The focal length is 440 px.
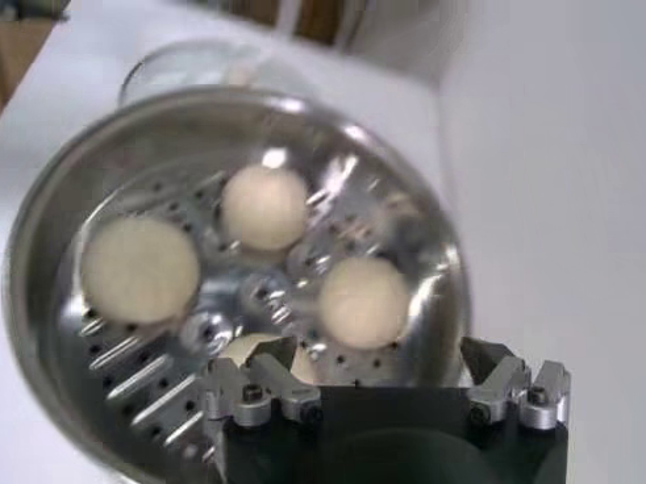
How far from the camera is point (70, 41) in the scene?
62.0 centimetres

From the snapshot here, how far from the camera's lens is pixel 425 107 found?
77.7 centimetres

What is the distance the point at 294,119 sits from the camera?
0.383 m

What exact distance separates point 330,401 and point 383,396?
0.065 feet

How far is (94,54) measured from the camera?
2.034 ft

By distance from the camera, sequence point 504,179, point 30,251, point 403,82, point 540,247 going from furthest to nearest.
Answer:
1. point 403,82
2. point 504,179
3. point 540,247
4. point 30,251

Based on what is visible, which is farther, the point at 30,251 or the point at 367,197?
the point at 367,197

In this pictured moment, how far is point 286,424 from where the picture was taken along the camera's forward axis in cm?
14.5

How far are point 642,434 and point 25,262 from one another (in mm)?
442

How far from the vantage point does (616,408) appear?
34.6cm

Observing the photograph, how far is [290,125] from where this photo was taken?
0.389 m

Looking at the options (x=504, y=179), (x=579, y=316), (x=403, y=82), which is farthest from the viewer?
(x=403, y=82)

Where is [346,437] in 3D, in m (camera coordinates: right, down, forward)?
(0.008, 0.063, 0.138)

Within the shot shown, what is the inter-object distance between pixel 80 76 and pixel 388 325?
527 millimetres

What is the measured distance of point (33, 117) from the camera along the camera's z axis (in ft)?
1.795

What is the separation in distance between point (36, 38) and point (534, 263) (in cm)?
163.4

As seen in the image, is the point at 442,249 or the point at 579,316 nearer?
the point at 442,249

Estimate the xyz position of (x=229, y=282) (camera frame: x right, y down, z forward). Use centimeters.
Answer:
(-7.2, 3.1, 34.7)

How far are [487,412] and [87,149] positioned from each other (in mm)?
279

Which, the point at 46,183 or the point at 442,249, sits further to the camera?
the point at 442,249

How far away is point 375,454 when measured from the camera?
12.8 cm

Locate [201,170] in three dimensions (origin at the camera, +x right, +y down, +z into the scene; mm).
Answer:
(-103, -62, 386)

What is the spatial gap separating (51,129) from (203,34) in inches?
10.93
